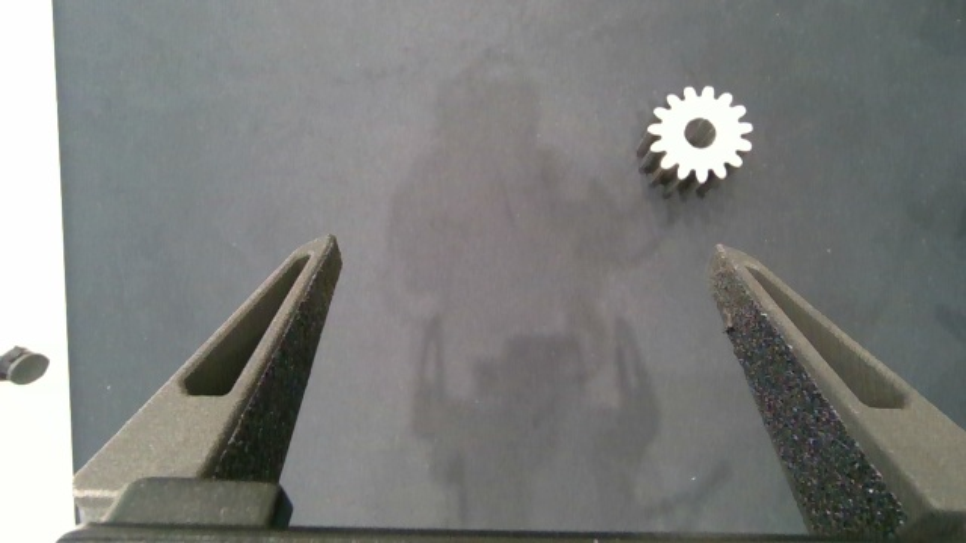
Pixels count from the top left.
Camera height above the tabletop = 27.6 centimetres
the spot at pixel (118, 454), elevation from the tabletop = 21.1 centimetres
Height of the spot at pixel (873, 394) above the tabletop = 18.4 centimetres
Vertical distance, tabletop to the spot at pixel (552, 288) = 0.0 centimetres
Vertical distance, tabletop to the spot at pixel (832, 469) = 18.9 centimetres
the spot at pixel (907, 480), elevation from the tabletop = 20.2 centimetres
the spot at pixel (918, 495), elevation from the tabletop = 20.3 centimetres
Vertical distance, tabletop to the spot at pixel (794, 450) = 17.9 centimetres
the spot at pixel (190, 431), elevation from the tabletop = 20.8 centimetres
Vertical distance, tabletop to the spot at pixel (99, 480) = 21.4 centimetres
